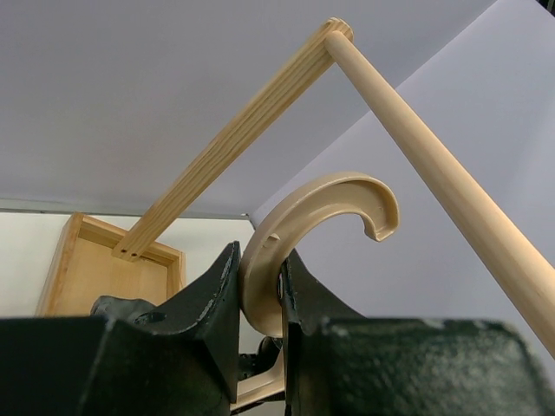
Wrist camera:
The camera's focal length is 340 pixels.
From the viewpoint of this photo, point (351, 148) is 39.3 in away.
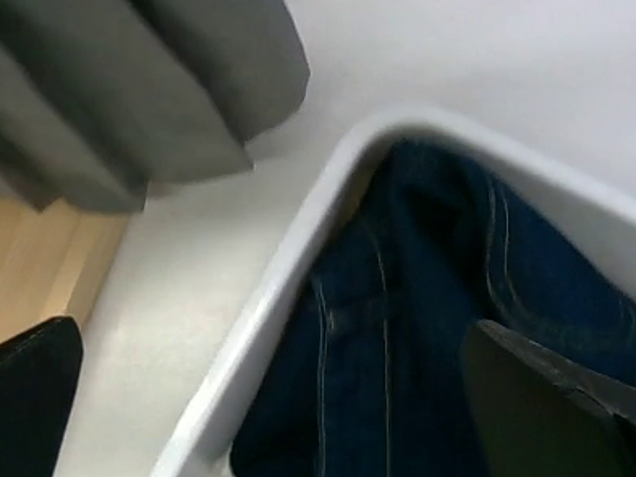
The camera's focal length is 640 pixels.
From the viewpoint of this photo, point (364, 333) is 13.0 in away.
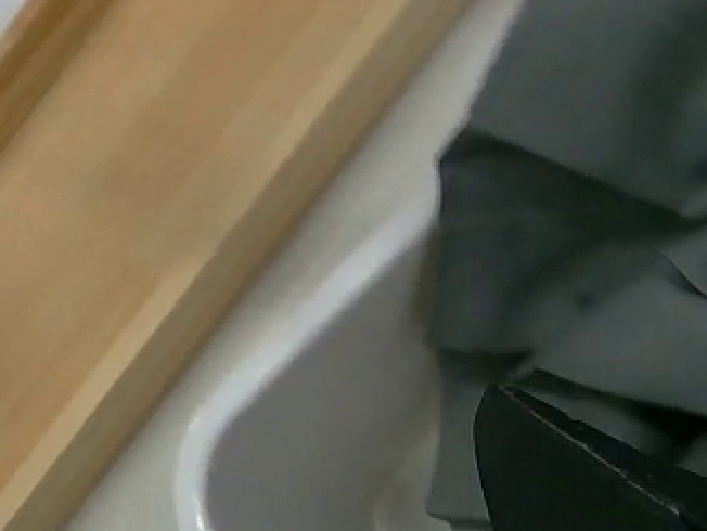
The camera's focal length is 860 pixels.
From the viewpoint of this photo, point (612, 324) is 10.4 in away.
